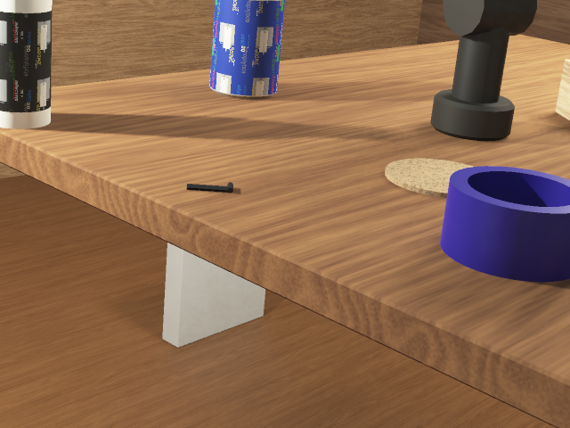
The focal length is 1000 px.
**Question:** Distance of the hex key at (211, 187) from the lens? A rough figure will do.
**Answer:** 77 cm

**Question:** Distance of point (88, 370) from the lens? A rough figure will do.
**Answer:** 219 cm

**Question:** Distance of point (430, 207) from the lens? A rough figure will do.
**Answer:** 78 cm

**Question:** Distance of point (109, 186) from the lens? A rough figure will do.
**Answer:** 78 cm

**Question:** Distance of point (532, 188) from the lens? A rough figure will do.
**Answer:** 72 cm

**Question:** Distance of point (447, 9) from the lens? A rough figure will do.
**Answer:** 99 cm

**Question:** Point (255, 54): more than 200 cm from the lens or not?
**Answer:** no

